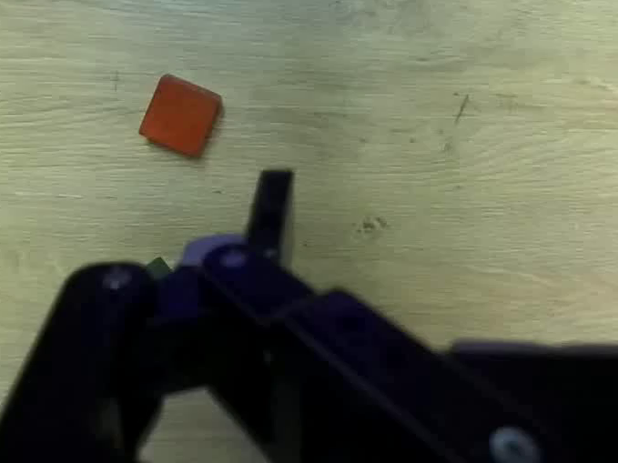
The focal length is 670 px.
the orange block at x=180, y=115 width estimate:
4.3 centimetres
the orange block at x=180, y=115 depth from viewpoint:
44.2 centimetres
